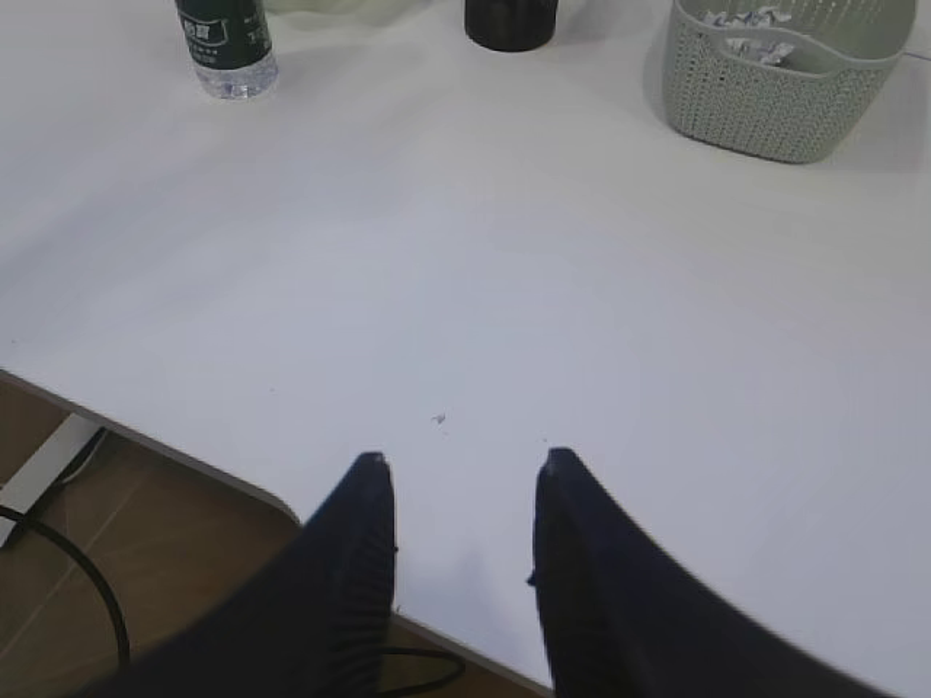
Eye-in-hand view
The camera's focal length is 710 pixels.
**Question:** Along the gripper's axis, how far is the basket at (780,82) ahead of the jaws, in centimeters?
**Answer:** 37.9 cm

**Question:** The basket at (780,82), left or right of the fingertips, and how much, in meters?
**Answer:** 0.213 m right

